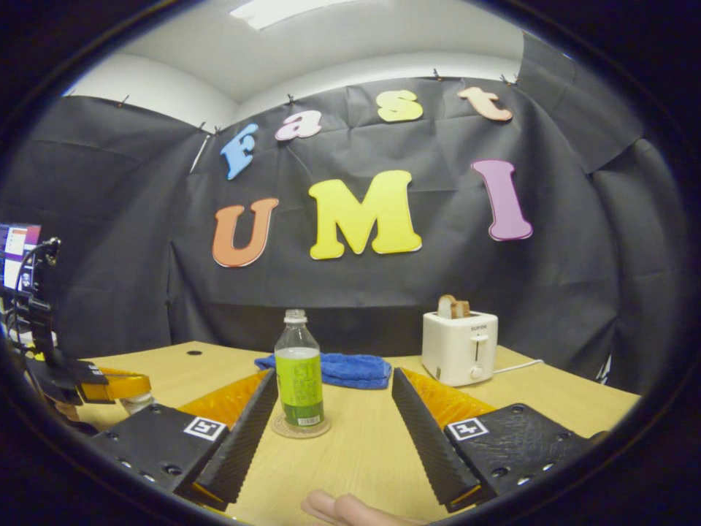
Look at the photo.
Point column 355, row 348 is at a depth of 26.9 inches.
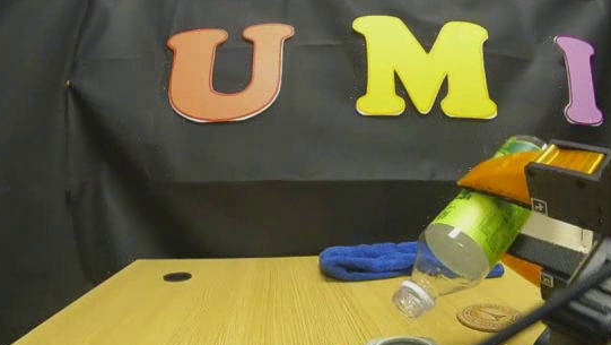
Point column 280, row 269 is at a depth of 25.7 inches.
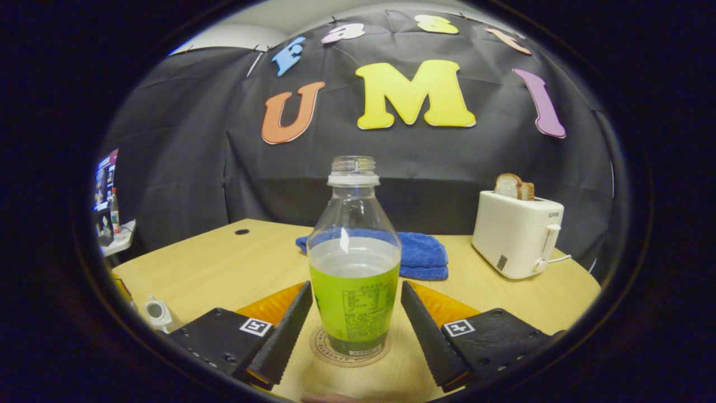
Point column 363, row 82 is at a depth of 18.9 inches.
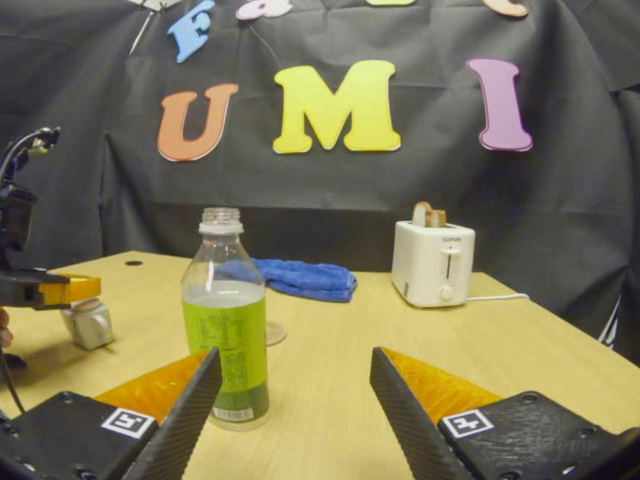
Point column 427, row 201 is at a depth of 27.4 inches.
